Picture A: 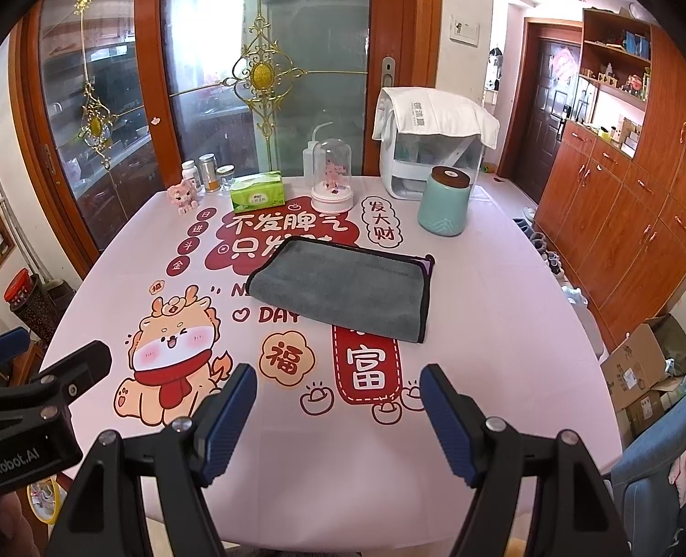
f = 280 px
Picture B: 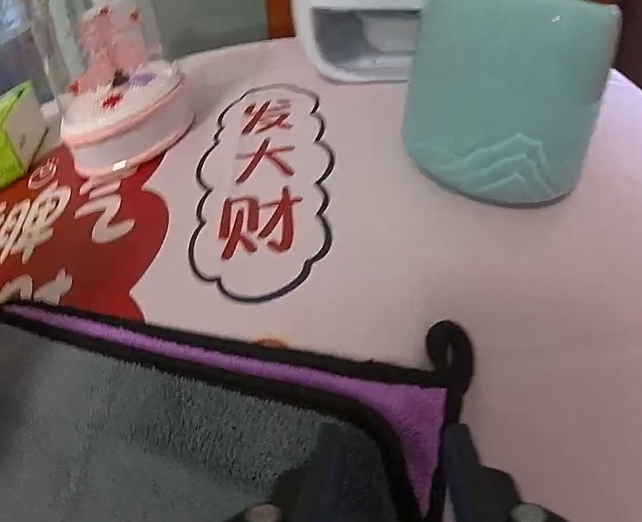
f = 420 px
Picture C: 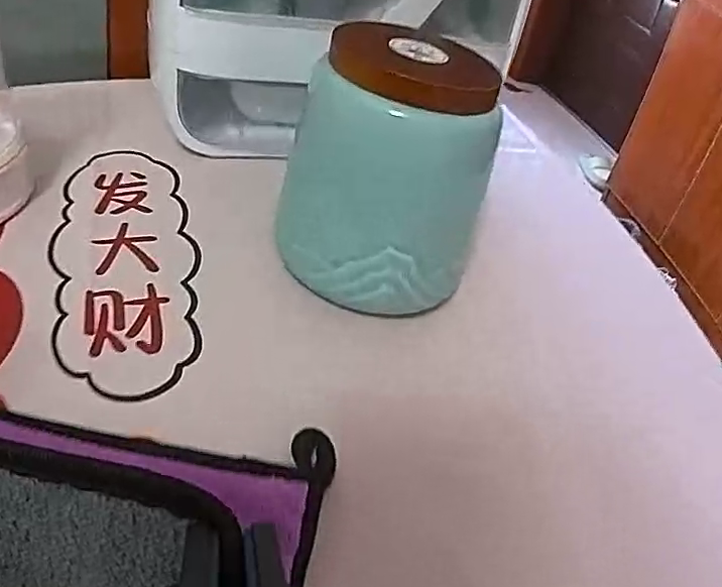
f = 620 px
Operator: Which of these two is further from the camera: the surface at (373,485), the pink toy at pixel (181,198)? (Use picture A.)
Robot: The pink toy at pixel (181,198).
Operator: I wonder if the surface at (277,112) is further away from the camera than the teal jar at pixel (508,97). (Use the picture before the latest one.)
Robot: Yep.
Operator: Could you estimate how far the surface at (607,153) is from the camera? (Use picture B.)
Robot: 25.2 cm.
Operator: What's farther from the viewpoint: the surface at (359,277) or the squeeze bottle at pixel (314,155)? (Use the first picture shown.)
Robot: The squeeze bottle at pixel (314,155).
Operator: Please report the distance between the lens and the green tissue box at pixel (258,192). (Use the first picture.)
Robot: 64.0 cm.
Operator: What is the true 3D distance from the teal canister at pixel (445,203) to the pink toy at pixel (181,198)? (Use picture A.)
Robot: 66.4 cm.
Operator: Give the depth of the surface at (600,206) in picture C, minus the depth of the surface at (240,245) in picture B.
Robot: 30.6 cm.
